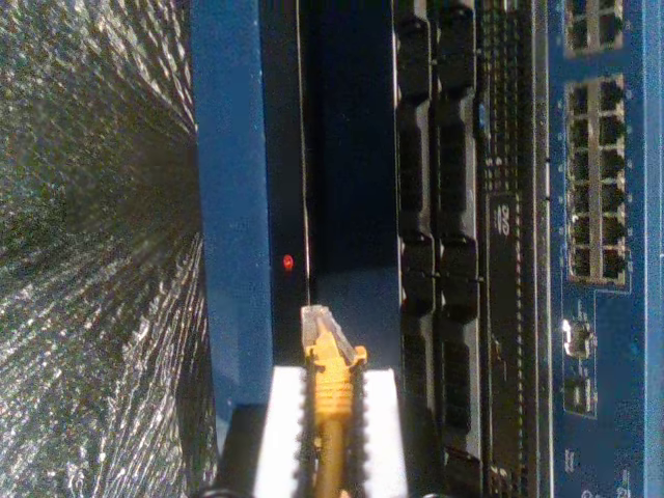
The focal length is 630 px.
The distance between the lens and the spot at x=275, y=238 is 44.9 centimetres.
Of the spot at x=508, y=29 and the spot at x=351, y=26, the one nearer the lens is the spot at x=508, y=29.
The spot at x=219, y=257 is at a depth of 43.2 centimetres.
